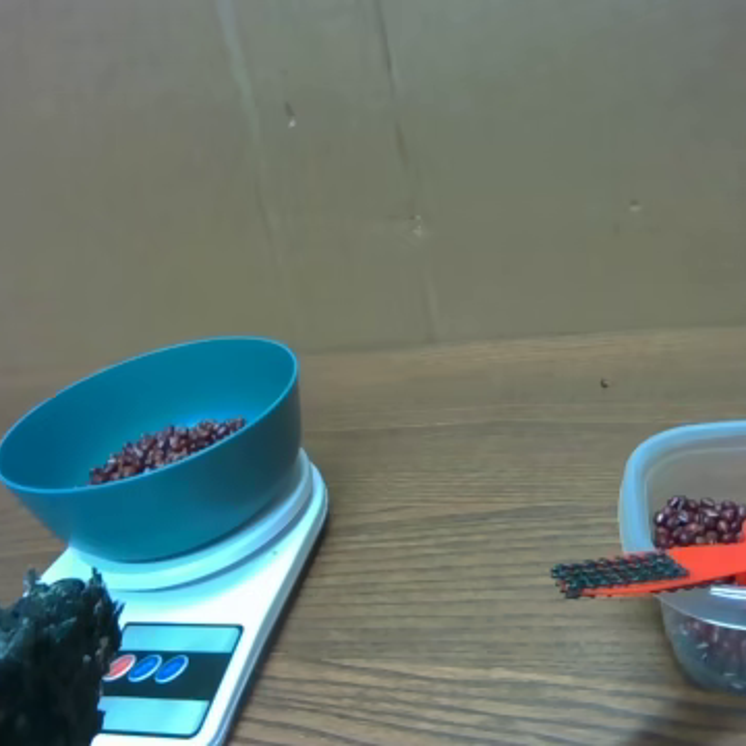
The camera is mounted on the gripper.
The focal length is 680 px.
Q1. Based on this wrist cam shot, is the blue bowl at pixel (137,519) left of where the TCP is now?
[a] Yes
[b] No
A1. [a] Yes

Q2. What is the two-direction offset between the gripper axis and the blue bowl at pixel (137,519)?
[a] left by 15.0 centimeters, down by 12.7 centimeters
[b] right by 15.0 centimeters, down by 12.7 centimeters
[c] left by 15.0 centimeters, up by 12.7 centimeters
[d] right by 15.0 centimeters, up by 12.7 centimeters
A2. [a] left by 15.0 centimeters, down by 12.7 centimeters

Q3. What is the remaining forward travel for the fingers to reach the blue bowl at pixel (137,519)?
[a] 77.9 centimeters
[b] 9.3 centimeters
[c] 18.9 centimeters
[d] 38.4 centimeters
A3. [c] 18.9 centimeters

